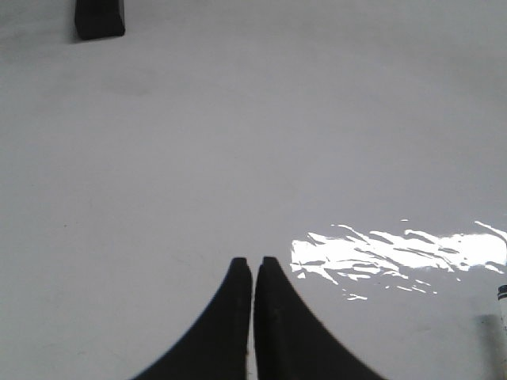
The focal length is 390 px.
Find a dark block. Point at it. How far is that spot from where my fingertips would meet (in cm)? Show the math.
Where the fingertips would meet: pixel (252, 285), depth ~ 11.6 cm
Dark block: pixel (100, 17), depth ~ 41.6 cm
Forward = object depth - fingertip depth = 41.6 - 11.6 = 30.0 cm
Right of the fingertips ~ -16.2 cm
Down from the fingertips ~ -19.8 cm
Straight-line distance = sqrt(forward**2 + right**2 + down**2) = sqrt(30.0**2 + (-16.2)**2 + (-19.8)**2) = 39.4 cm
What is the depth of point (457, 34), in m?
0.45
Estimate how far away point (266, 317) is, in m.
0.08
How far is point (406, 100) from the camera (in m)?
0.38
